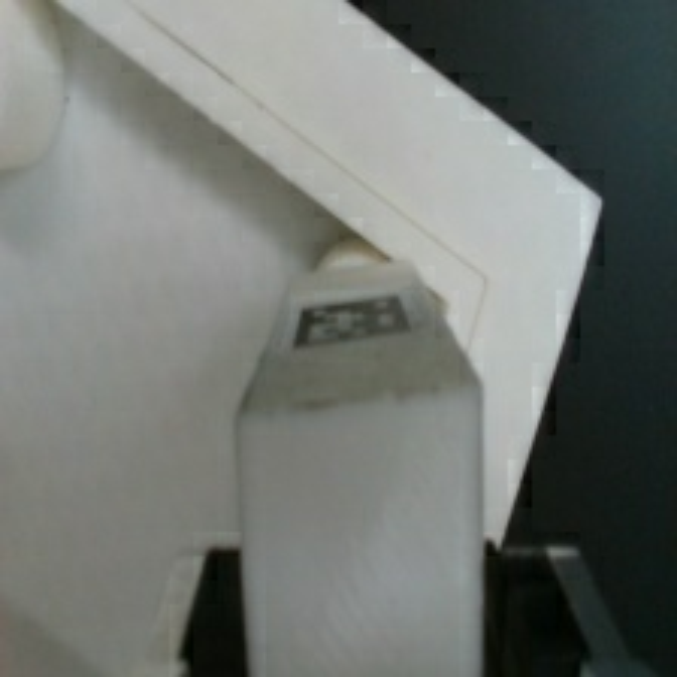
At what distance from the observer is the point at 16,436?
0.163m

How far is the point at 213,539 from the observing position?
0.528ft

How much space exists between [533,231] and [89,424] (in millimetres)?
141

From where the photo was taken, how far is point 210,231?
0.148 m

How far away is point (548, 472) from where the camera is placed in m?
0.150

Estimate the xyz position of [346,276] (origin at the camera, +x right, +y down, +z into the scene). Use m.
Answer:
(0.001, -0.008, 0.120)

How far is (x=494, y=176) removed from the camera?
115mm

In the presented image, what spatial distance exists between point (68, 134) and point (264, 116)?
7.3 centimetres

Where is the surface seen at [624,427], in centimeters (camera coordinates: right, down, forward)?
(8.6, 1.6, 14.7)

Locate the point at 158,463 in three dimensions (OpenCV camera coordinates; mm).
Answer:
(-61, 25, 159)

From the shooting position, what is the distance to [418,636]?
61 millimetres

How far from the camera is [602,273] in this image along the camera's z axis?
0.465 ft

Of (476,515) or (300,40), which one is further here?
(300,40)

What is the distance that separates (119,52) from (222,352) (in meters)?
0.059

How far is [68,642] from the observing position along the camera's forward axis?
17.1cm

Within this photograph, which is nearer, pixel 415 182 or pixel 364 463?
pixel 364 463

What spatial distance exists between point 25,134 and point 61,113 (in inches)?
0.55

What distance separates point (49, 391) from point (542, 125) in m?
0.163

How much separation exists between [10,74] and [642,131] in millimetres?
171

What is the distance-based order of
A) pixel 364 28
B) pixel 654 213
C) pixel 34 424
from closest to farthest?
1. pixel 364 28
2. pixel 654 213
3. pixel 34 424

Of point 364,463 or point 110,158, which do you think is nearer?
point 364,463

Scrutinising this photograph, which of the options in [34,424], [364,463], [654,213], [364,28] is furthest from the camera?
[34,424]

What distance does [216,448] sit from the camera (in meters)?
0.157
